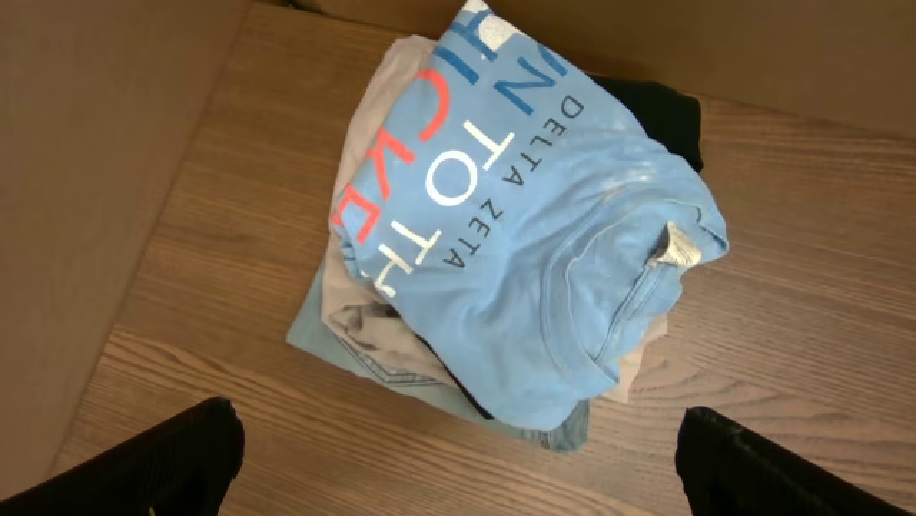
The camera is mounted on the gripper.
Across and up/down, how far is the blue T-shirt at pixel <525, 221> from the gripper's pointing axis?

45 millimeters to the right / 44 millimeters down.

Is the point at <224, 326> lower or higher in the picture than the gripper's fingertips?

Higher.

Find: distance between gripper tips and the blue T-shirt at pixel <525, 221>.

About 234 millimeters.

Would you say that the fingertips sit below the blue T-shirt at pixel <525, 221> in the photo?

Yes.

